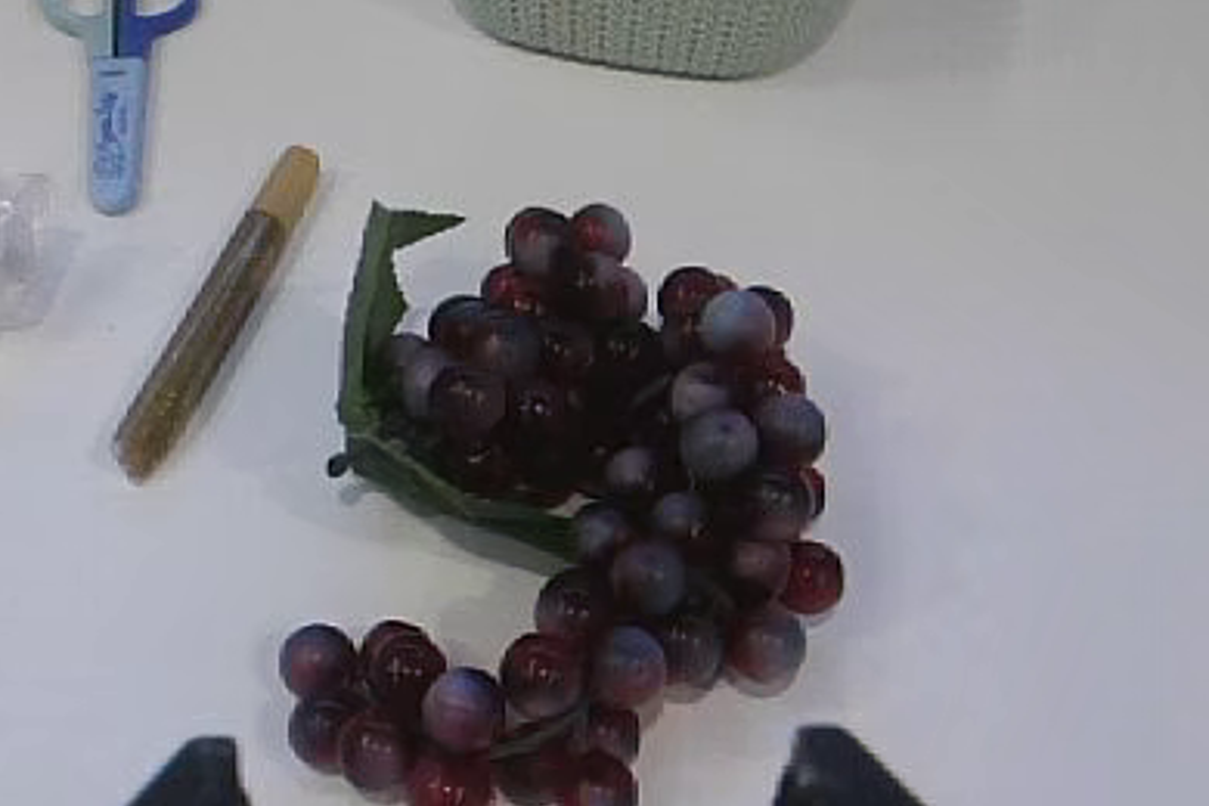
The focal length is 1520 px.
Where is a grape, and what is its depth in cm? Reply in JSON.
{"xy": [463, 702], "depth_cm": 33.2}
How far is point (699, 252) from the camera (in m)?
0.477
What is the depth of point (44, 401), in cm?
42.9
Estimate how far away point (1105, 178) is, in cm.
50.5
